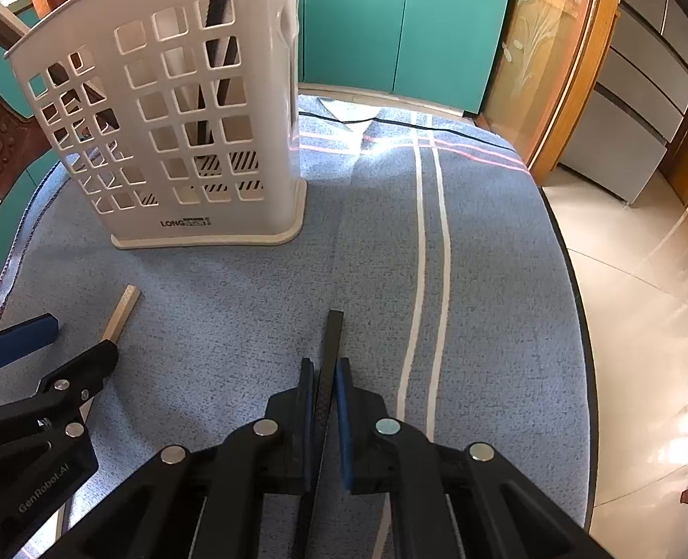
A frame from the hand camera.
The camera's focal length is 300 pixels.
What's the as-the-crow-flies distance from the spot at (152, 90) to the spot at (465, 508)? (Unit: inches)

6.9 inches.

distance camera the spot at (465, 508)
(Unit: inches)

2.1 inches.

Tell me which of the spot at (422, 467) and the spot at (183, 268) is more distant from the lens.

The spot at (183, 268).

Tell me: the spot at (482, 288) or the spot at (153, 128), which is nearer the camera?

The spot at (153, 128).

